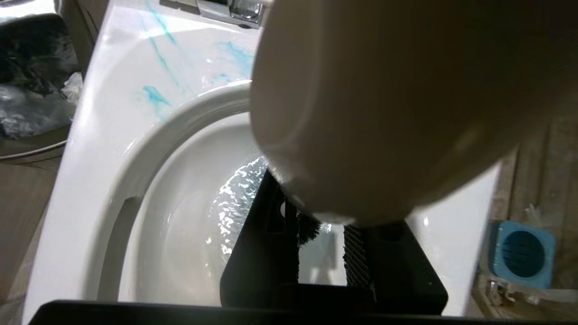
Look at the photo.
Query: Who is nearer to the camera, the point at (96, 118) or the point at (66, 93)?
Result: the point at (96, 118)
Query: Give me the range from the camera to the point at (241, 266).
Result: 7.4 cm
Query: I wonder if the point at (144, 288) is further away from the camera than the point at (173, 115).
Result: yes
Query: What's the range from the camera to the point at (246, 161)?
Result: 39.7 cm
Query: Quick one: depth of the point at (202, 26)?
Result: 27.6 cm
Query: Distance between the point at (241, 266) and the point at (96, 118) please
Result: 25.3 cm
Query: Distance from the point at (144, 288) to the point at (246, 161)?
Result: 18.9 cm
